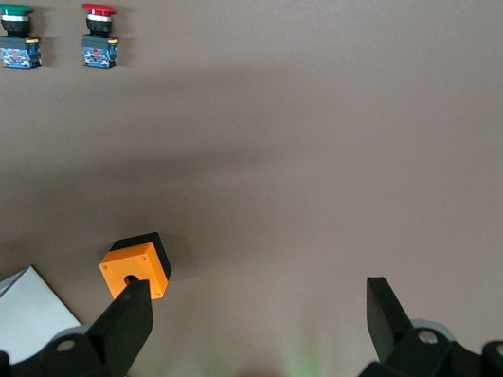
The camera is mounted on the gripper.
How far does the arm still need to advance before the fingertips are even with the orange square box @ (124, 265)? Approximately 34.8 centimetres.
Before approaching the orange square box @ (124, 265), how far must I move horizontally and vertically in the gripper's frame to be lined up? It's 21.5 centimetres left and 14.6 centimetres down in the gripper's frame.
